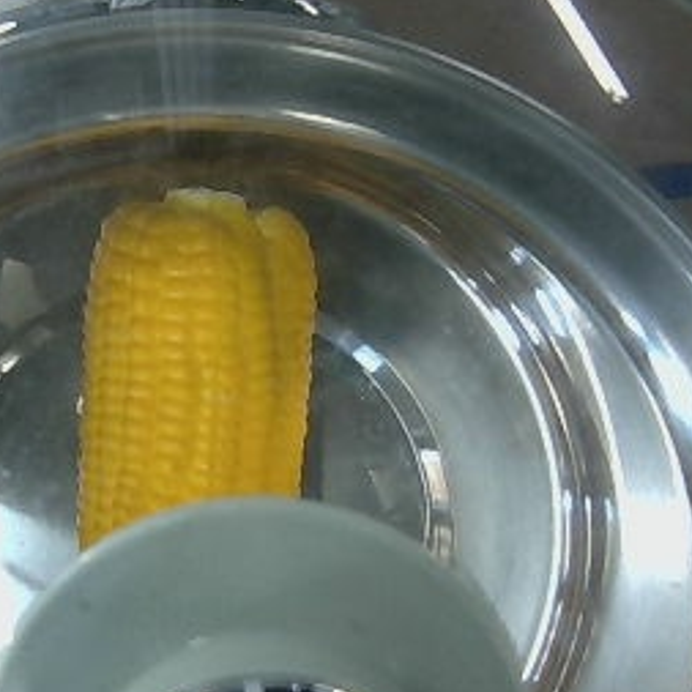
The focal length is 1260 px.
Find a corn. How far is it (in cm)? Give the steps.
Position in the image: (201, 280)
Endpoints: (86, 365), (307, 374)
Span in pixels = sqrt((307 - 86)^2 + (374 - 365)^2) = 221 px
True span ≈ 4.8 cm
Distance from the camera = focal length * true span / span in pixels = 1260 * 4.8 / 221 = 27.4 cm
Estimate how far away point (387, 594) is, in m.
0.153
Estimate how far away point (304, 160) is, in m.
0.253
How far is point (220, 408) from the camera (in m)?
0.264
